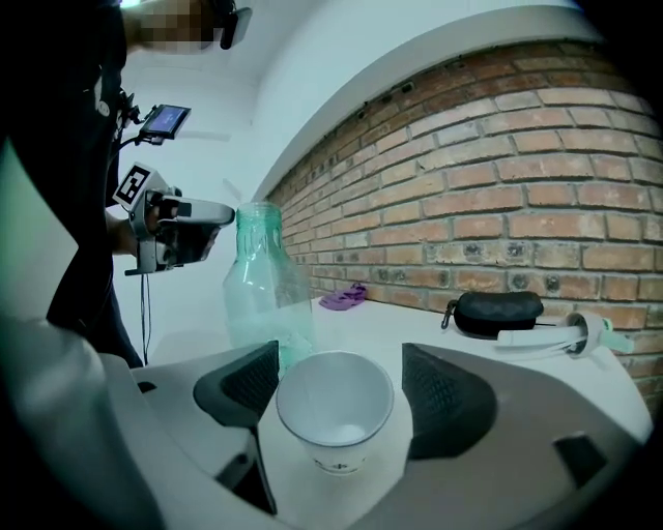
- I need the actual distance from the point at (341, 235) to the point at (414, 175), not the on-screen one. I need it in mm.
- Straight line: 326 millimeters.
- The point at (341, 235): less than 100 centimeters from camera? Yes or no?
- Yes
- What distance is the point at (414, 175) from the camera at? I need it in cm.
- The camera is 35.3 centimeters from the point at (414, 175).
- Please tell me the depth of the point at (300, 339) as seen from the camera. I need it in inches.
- 7.7 inches or so.
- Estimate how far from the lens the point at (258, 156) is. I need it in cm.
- 93.3 centimeters.
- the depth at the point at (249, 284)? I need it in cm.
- Close to 17.4 centimeters.
